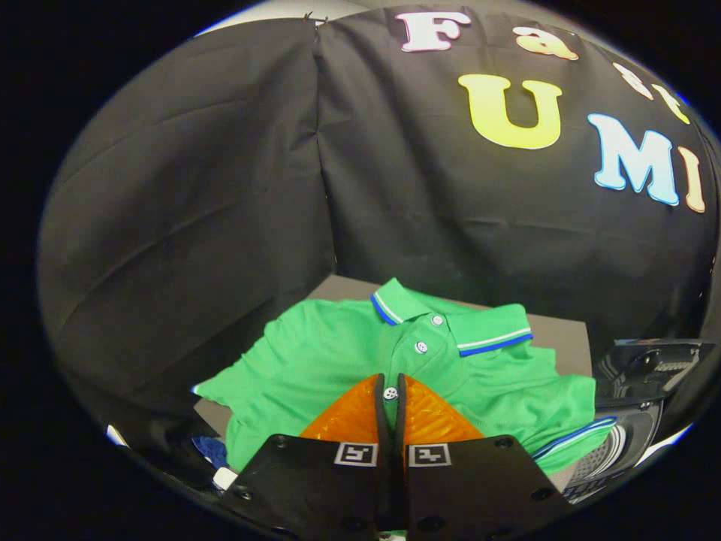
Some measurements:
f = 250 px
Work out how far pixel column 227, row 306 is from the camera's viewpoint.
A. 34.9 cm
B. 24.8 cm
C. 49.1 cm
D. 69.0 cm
D
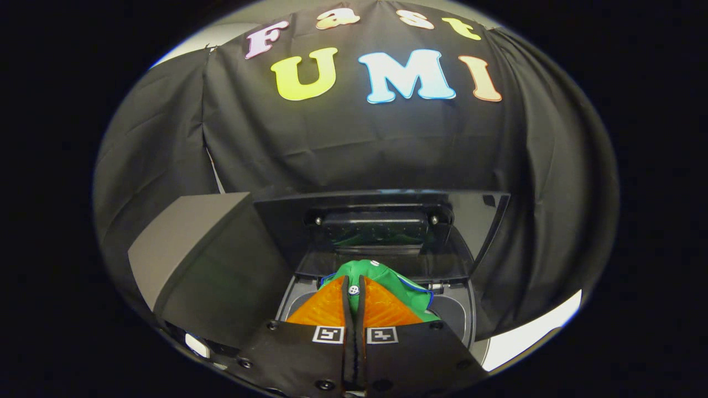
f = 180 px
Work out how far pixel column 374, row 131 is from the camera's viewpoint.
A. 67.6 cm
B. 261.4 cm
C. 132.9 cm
A
